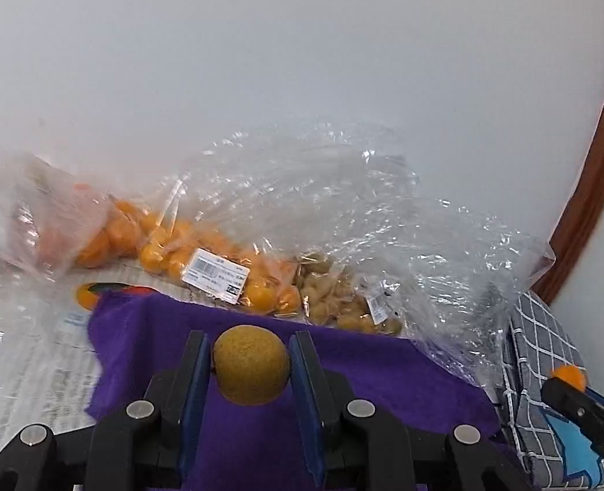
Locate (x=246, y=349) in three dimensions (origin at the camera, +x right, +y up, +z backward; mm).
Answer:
(-17, -33, -109)

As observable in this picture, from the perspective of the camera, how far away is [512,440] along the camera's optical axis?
0.972ft

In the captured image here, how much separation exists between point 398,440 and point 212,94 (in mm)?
374

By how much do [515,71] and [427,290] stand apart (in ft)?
1.196

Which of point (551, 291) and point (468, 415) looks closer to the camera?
point (468, 415)

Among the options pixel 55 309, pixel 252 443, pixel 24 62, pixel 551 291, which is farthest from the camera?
pixel 551 291

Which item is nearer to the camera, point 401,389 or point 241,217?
point 401,389

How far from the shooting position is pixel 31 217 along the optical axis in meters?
0.206

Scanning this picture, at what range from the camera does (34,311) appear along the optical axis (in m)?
0.217

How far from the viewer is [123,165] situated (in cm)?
36.5

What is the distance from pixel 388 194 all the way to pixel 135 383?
12.43 inches

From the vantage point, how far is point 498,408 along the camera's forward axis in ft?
1.166

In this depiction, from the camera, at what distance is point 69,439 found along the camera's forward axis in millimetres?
61

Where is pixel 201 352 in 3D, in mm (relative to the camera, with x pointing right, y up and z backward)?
(-30, -33, -103)

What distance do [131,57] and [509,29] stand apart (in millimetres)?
511

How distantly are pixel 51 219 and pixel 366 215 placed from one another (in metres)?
0.314

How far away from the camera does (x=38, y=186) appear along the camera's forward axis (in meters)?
0.221

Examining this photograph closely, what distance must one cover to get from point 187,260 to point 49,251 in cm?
13.3

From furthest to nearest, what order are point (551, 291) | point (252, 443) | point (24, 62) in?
point (551, 291), point (24, 62), point (252, 443)

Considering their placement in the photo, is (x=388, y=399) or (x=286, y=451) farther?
(x=388, y=399)

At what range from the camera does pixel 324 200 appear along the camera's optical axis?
0.390 metres

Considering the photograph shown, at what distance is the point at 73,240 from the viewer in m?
0.262

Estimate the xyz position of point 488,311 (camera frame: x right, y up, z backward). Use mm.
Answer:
(215, -73, -363)
